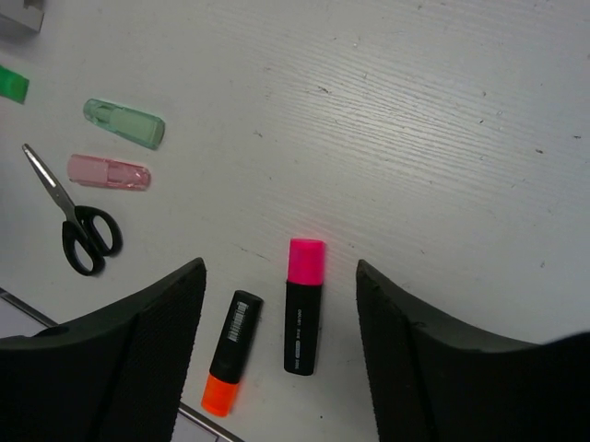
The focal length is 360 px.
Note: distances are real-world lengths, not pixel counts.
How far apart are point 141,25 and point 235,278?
0.24m

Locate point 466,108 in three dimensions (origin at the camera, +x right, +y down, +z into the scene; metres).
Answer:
(0.116, -0.080, 0.243)

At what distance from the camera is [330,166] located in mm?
273

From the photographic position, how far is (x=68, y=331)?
7.6 centimetres

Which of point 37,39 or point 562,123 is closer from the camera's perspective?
point 562,123

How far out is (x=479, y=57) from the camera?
239mm

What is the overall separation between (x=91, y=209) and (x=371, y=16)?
0.29m

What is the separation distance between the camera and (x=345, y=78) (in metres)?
0.27

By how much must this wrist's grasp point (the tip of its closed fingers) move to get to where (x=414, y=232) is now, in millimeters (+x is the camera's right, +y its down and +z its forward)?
(91, -12, 108)

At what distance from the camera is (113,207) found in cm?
33.7

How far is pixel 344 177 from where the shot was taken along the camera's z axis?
0.887ft

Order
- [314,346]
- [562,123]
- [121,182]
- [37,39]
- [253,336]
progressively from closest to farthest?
[562,123] → [314,346] → [253,336] → [121,182] → [37,39]

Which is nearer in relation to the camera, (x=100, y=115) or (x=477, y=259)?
(x=477, y=259)

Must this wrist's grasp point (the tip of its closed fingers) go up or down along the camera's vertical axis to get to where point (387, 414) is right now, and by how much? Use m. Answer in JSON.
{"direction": "down", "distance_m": 0.036}

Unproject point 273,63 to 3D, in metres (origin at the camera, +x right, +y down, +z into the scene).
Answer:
(-0.017, -0.129, 0.283)

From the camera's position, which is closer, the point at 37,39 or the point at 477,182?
the point at 477,182

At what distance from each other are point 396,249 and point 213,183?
158 millimetres

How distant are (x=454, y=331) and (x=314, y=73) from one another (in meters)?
0.24

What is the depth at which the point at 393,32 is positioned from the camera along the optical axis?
0.26 meters

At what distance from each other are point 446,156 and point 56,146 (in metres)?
0.36

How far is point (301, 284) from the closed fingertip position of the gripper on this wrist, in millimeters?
123

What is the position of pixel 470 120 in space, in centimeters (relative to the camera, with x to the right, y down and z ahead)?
(11.9, -7.2, 24.2)

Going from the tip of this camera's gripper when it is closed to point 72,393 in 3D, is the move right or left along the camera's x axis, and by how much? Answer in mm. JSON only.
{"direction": "left", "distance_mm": 32}

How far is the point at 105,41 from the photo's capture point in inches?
13.03

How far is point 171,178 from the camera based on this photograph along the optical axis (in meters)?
0.32

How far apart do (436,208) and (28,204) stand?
39.5 centimetres

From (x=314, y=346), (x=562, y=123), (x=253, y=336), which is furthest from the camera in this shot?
(x=253, y=336)
